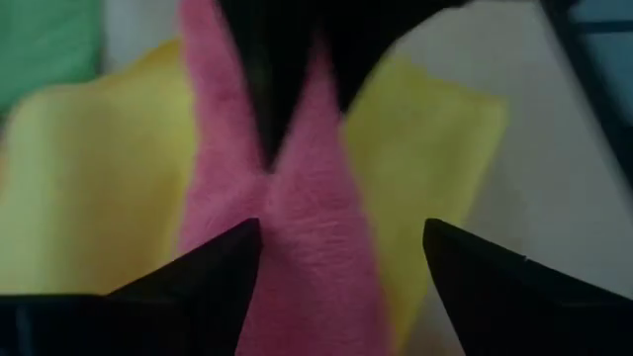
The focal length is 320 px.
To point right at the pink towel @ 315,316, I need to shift 1.2 cm left and 2.9 cm down.
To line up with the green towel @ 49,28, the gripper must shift left.
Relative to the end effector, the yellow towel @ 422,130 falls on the right.
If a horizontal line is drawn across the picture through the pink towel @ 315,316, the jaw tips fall above it.
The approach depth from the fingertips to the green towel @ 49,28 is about 12.9 cm.
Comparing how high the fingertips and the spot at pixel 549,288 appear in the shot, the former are higher.
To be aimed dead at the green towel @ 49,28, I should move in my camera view up.
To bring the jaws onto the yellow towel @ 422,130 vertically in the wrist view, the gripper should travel 2.3 cm up.
